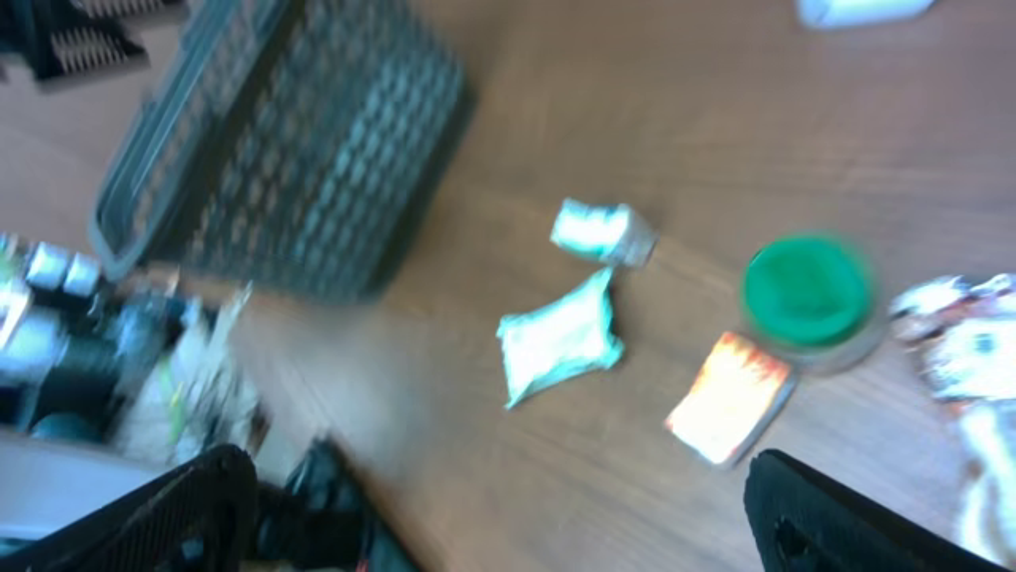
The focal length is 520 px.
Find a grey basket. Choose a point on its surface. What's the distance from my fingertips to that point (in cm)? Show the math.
Where the fingertips would meet: pixel (502, 473), depth ≈ 9.5 cm
Grey basket: pixel (265, 188), depth ≈ 50.2 cm
Forward = object depth - fingertip depth = 50.2 - 9.5 = 40.7 cm
Right of the fingertips ≈ -23.2 cm
Down from the fingertips ≈ -12.8 cm
Total distance = √(forward² + right² + down²) = √(40.7² + (-23.2)² + (-12.8)²) = 48.6 cm
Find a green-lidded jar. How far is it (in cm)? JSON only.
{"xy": [810, 294], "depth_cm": 28.5}
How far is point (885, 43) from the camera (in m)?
0.387
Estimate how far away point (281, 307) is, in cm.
82.4
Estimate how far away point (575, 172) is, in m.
0.535
